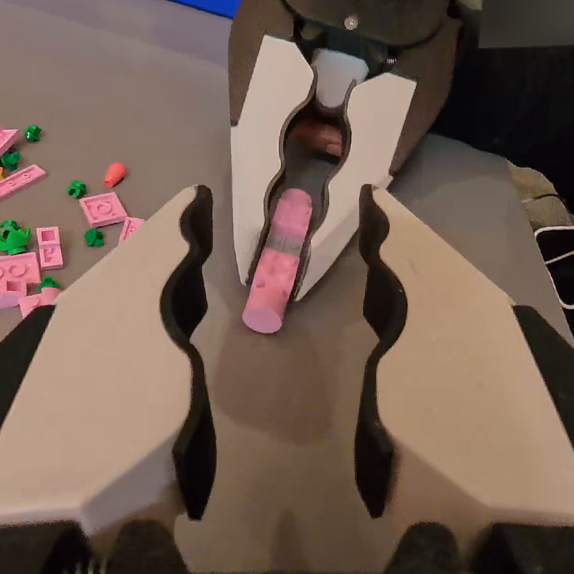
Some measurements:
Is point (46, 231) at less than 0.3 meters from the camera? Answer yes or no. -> Yes
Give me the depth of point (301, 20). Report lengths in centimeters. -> 22.4 centimeters
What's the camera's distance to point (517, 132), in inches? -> 13.7 inches
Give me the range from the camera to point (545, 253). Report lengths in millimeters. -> 351 millimeters
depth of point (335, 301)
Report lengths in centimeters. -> 24.9 centimeters
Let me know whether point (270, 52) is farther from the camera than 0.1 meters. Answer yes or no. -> Yes
